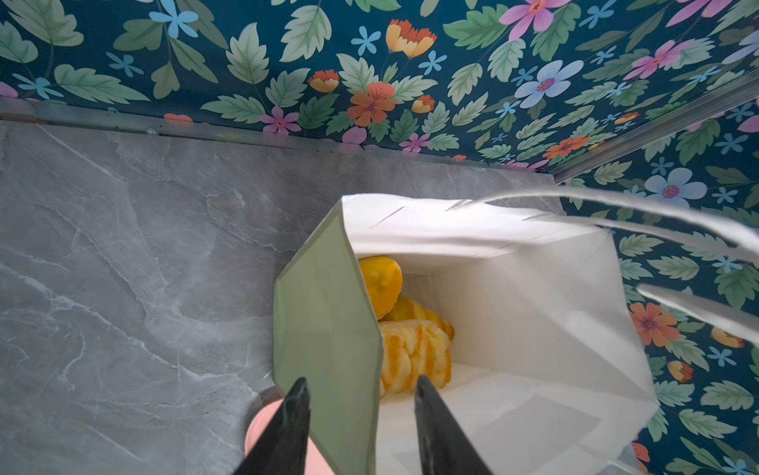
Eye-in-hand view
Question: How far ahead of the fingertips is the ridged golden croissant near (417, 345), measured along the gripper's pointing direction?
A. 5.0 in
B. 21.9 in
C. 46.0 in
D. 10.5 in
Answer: A.

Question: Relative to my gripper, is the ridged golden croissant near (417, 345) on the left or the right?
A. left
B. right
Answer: B.

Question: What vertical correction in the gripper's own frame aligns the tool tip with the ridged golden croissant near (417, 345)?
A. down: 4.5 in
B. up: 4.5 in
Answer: A.

